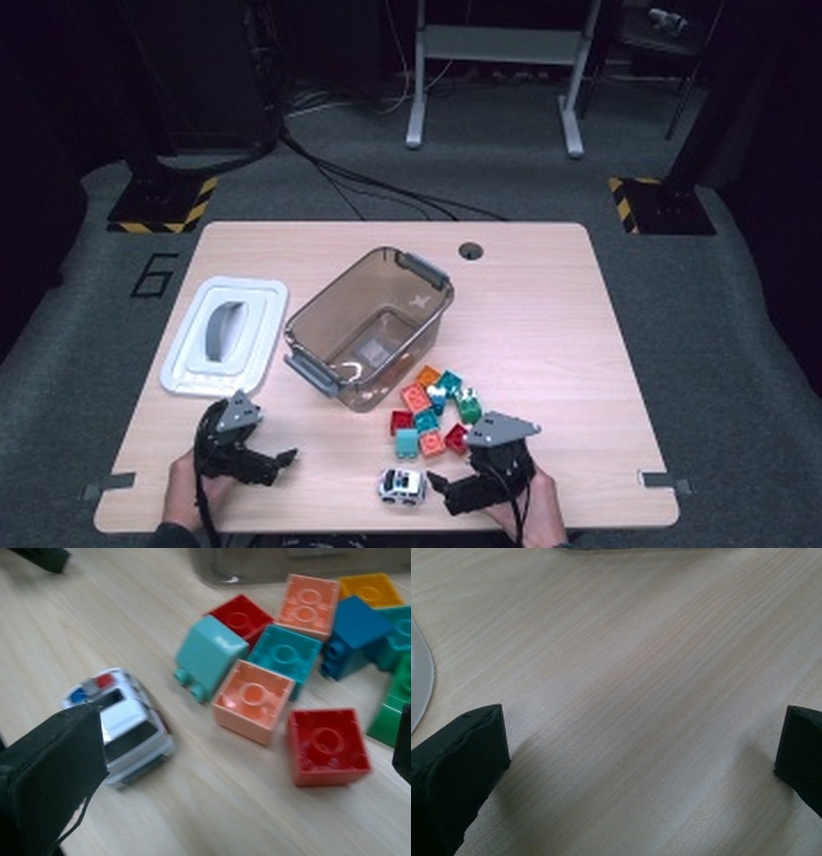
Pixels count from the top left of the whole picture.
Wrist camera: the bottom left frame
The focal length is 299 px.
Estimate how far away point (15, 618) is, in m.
0.22
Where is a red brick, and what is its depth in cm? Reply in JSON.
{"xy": [329, 747], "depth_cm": 14.3}
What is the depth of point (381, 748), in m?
0.16
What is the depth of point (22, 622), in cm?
21.8
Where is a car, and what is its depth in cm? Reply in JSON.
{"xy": [126, 726], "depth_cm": 12.8}
